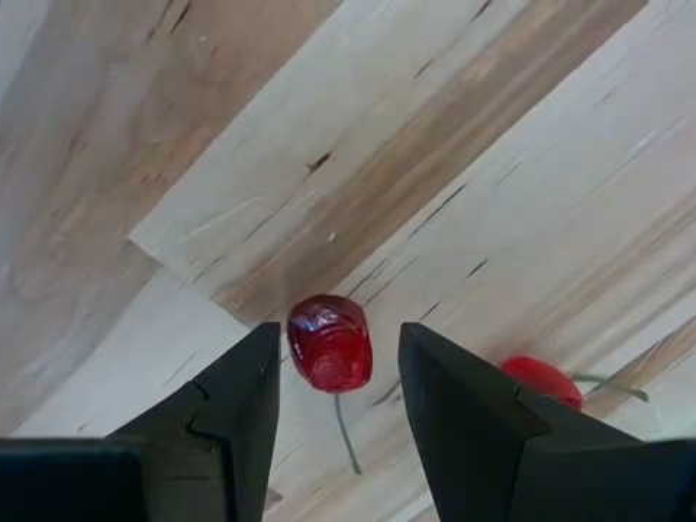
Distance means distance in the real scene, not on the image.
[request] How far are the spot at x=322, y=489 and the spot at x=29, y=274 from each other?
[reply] 0.104 m
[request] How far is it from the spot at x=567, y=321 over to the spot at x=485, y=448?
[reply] 0.078 m
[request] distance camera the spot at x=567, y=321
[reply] 0.136 m
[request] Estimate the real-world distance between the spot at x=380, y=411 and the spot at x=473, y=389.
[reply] 0.065 m
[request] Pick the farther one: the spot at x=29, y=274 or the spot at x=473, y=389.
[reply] The spot at x=29, y=274
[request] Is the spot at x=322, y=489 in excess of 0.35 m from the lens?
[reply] No
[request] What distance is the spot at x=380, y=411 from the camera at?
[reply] 0.135 m
